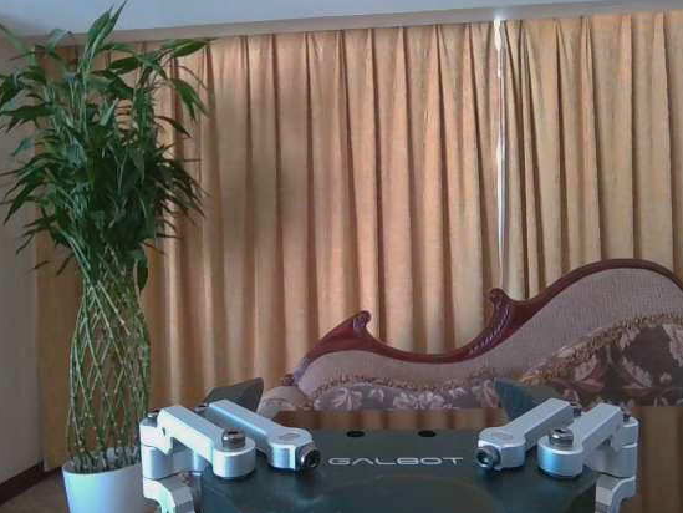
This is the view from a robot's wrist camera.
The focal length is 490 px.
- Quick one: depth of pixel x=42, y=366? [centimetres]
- 265.6 cm
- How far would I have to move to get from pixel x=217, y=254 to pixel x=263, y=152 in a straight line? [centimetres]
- 59.9 cm
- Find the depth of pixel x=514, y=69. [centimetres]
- 256.2 cm
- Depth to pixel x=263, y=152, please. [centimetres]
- 264.7 cm
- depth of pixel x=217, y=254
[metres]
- 2.644 m
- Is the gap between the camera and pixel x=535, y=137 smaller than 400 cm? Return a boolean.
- true
